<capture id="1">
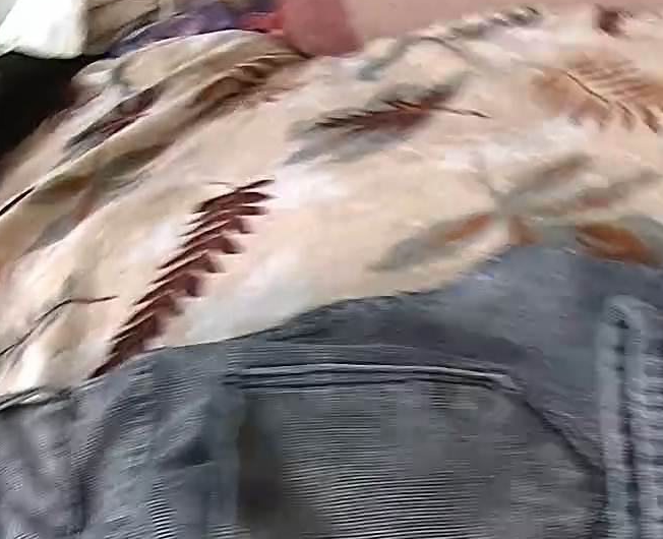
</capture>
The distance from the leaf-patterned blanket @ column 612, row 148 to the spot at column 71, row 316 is 361 millimeters.
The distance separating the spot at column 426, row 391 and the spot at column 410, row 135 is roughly 272 millimeters.
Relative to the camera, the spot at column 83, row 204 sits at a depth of 537 millimeters.
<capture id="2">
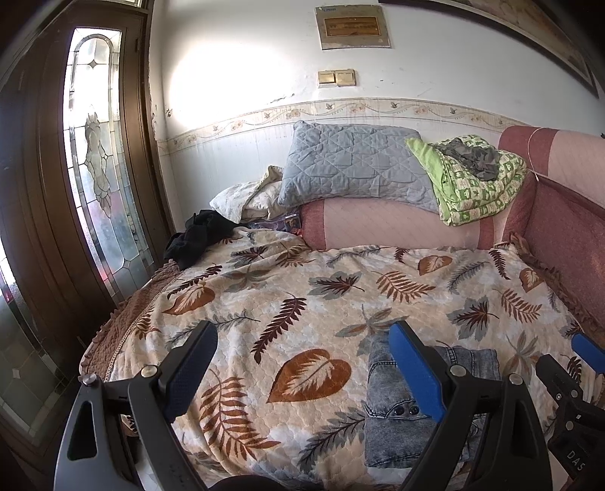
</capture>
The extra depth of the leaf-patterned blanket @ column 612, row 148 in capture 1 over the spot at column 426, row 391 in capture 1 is 153 millimeters.
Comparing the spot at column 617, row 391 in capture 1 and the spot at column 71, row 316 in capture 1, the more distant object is the spot at column 71, row 316 in capture 1.
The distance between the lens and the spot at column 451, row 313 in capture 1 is 254 millimeters.
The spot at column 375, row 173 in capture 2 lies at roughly 748 millimeters from the camera.
